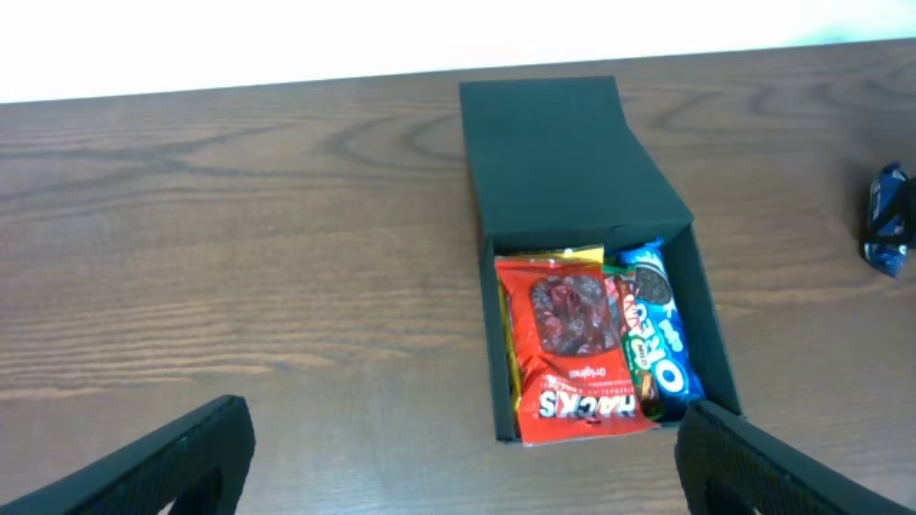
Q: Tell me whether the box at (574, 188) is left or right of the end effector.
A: right
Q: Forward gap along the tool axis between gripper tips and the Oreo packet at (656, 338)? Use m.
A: 0.285
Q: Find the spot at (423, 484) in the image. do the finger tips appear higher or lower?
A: higher
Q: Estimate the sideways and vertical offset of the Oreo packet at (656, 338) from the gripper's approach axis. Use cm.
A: 18.2 to the right and 18.6 down
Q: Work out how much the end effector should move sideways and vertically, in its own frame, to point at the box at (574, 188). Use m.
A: 0.113 to the right and 0.072 down
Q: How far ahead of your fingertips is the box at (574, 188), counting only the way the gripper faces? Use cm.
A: 38.2
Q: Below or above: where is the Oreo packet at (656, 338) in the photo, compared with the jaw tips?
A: above
